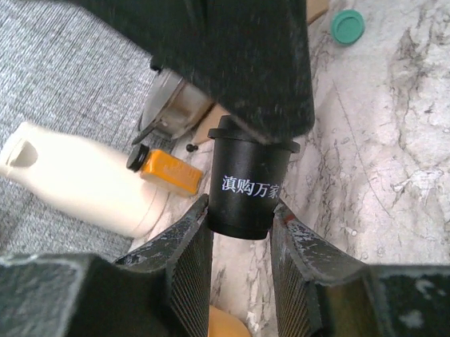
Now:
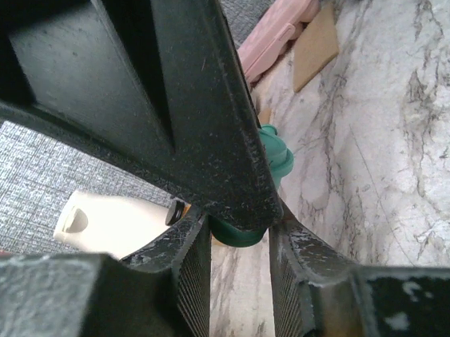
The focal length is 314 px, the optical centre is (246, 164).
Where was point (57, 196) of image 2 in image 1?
[1, 128]
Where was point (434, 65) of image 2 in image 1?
[428, 25]
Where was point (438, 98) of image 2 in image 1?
[429, 56]
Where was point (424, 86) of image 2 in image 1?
[416, 44]
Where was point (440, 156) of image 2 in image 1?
[425, 111]
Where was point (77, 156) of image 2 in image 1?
[28, 87]
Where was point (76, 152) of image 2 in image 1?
[26, 83]
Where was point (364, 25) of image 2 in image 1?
out of view
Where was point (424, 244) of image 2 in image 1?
[400, 193]
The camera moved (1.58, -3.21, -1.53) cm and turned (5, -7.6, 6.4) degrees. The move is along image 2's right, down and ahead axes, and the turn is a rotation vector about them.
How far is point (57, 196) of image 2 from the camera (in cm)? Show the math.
In image 1: (1, 128)
Lens distortion: small
With the camera's turn undone = (1, 128) rotated by (-5, 7.6, -6.4) degrees = (62, 180)
Disparity in y = 180 - 196 = -16 px
Pixels from centre = 180 - 164 = 16 px
Depth = (focal length × move down - pixels from centre × move ahead) / disparity = (314 × (-3.21) - 16 × (-1.53)) / (-16) = (-1007.94 - (-24.48)) / (-16) = -983.46 / (-16) = 61.5 cm
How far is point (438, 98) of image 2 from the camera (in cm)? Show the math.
In image 1: (429, 56)
Lens distortion: small
With the camera's turn undone = (429, 56) rotated by (-5, 7.6, -6.4) degrees = (470, 55)
Disparity in y = 55 - 98 = -43 px
Pixels from centre = 55 - 164 = -109 px
Depth = (focal length × move down - pixels from centre × move ahead) / disparity = (314 × (-3.21) - (-109) × (-1.53)) / (-43) = (-1007.94 - 166.77) / (-43) = -1174.71 / (-43) = 27.3 cm
